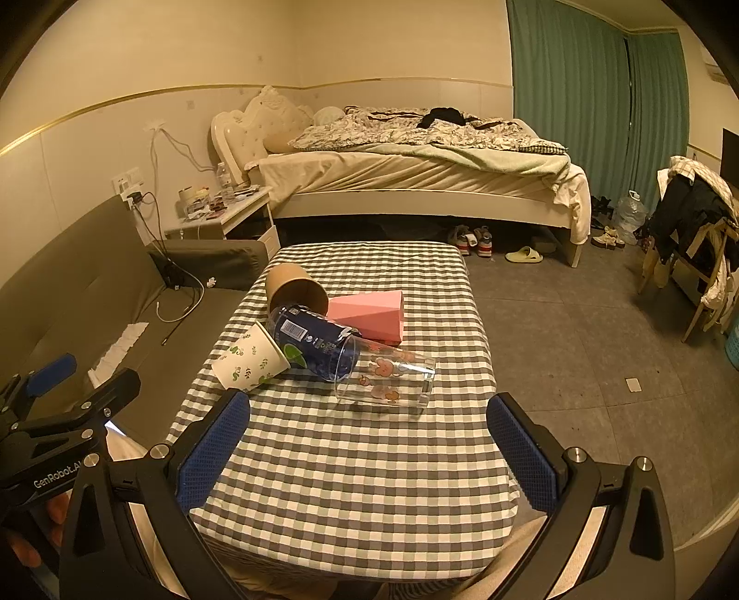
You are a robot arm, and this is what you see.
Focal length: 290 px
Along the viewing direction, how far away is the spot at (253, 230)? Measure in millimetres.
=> about 1389 mm
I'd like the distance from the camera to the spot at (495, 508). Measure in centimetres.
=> about 19.7 cm
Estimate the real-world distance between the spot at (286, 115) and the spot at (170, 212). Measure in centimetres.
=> about 133.8 cm
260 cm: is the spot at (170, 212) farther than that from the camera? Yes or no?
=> no
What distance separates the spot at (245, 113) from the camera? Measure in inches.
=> about 54.4 in
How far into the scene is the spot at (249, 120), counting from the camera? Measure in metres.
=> about 1.407 m
